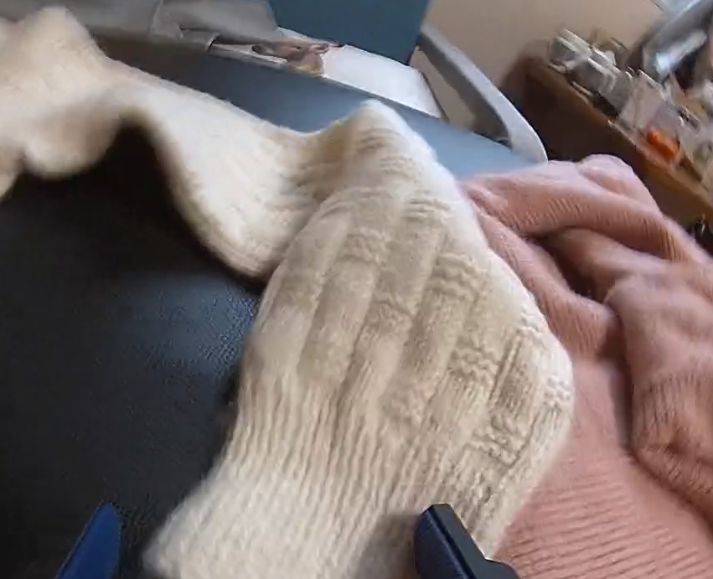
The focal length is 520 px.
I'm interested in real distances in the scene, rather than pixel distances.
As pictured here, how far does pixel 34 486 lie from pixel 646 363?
8.37 inches

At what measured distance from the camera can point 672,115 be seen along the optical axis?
1.00m

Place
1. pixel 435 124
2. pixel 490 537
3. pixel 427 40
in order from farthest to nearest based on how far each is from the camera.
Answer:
pixel 427 40 > pixel 435 124 > pixel 490 537

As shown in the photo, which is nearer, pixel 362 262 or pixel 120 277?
pixel 362 262

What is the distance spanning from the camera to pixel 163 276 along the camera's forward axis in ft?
0.57

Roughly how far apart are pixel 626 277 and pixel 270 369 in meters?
0.18

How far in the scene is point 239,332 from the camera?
169 mm

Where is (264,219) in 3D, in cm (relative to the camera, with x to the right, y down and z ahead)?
(-3.6, -2.8, 20.0)

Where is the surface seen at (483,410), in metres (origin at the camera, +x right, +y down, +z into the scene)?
(0.031, 0.028, 0.120)

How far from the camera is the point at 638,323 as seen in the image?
0.628ft

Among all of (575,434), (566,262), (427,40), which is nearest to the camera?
(575,434)

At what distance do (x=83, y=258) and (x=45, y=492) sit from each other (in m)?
0.09

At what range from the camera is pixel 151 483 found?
0.12m

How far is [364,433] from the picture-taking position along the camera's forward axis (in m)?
0.12

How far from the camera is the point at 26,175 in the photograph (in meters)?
0.19

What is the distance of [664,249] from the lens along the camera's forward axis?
24.4 centimetres

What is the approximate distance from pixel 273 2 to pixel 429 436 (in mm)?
868

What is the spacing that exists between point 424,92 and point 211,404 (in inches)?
28.18

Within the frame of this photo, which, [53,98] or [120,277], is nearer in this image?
[120,277]

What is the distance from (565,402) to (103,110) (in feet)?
0.66

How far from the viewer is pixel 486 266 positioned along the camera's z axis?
0.446 ft

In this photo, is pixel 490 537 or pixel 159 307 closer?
pixel 490 537

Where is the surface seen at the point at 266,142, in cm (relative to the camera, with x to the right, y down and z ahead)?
(-4.1, -7.2, 23.8)
